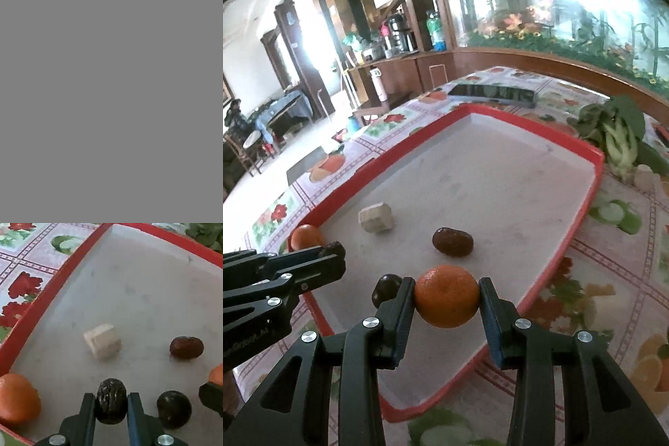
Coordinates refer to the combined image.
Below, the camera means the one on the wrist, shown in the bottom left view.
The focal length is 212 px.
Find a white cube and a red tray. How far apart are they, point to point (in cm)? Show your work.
White cube: pixel (103, 342), depth ≈ 15.3 cm
Red tray: pixel (31, 310), depth ≈ 15.6 cm
Difference across the image ≈ 6.2 cm
Depth difference = 15.6 - 15.3 = 0.3 cm
Straight-line distance = sqrt(difference across the image^2 + depth difference^2) = sqrt(6.2^2 + 0.3^2) = 6.2 cm
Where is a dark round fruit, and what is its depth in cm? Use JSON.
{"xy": [173, 410], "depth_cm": 13.6}
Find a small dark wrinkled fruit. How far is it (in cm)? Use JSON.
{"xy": [110, 398], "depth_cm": 11.4}
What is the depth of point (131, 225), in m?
0.272
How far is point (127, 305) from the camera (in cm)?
20.9
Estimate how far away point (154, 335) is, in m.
0.195
